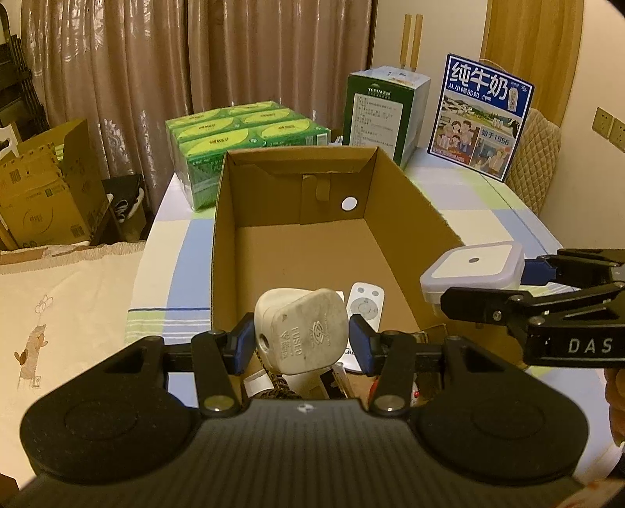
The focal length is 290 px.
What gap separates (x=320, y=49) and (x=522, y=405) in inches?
58.09

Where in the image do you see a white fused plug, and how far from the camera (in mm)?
[302,335], 134 mm

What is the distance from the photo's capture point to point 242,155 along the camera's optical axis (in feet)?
1.169

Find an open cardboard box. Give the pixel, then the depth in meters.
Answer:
(410, 207), 0.321 meters

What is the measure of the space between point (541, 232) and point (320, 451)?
2.229ft

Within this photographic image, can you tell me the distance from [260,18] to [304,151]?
118.9cm

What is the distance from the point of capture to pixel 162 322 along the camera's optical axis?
0.308 m

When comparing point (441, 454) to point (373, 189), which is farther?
point (373, 189)

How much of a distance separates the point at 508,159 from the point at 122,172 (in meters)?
1.779

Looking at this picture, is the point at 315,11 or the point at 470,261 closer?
the point at 470,261

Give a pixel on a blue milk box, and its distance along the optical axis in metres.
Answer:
(483, 117), 0.562 metres

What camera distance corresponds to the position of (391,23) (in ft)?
3.041

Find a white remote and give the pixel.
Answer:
(365, 307)

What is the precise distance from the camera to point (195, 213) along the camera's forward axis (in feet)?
1.507

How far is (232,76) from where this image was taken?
118.9 cm

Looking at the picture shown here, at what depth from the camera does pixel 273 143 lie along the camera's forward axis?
1.510ft

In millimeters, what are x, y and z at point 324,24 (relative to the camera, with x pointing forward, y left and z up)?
(1067, -89, 1048)

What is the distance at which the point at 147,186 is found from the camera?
1488 mm

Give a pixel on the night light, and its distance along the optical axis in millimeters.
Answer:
(474, 270), 151 millimeters

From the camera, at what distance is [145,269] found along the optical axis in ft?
1.196

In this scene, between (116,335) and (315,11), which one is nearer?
(116,335)

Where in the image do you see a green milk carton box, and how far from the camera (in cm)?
[385, 110], 47.3 cm

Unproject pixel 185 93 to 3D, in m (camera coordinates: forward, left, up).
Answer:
(1.187, 0.582, 0.749)
